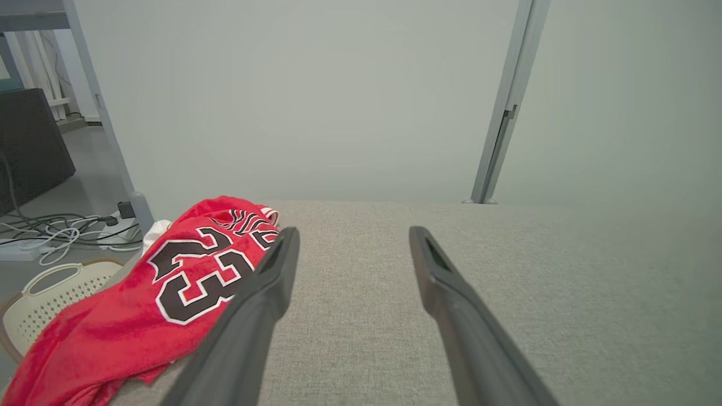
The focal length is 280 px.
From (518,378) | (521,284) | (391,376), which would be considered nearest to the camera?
(518,378)

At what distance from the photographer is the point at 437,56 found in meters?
0.622

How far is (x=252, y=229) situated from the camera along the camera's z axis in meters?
0.302

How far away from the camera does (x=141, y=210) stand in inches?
31.37

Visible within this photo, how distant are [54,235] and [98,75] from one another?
694 mm

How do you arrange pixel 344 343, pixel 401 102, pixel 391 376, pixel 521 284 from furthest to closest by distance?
pixel 401 102 → pixel 521 284 → pixel 344 343 → pixel 391 376

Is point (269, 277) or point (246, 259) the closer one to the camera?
point (269, 277)

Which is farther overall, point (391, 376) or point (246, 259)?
point (246, 259)

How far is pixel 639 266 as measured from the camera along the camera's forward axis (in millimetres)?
330

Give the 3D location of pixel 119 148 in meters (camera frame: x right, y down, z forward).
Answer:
(-0.637, -0.177, 0.707)

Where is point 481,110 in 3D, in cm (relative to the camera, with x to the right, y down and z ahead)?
(29.8, -26.2, 68.2)

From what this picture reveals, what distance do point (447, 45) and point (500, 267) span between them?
52.9cm

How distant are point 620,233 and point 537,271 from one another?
8.40 inches

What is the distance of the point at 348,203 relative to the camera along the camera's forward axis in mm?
487

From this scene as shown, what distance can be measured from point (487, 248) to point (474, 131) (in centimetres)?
45.7

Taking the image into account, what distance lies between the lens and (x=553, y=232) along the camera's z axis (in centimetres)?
40.1

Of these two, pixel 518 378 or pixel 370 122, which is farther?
pixel 370 122

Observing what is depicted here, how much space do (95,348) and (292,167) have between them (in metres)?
0.591

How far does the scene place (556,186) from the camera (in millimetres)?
789

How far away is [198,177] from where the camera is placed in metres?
0.753

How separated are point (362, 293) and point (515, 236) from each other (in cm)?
24.5

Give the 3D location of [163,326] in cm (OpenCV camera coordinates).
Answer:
(-16.1, 9.0, 21.9)

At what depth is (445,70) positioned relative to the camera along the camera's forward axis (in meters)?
0.638
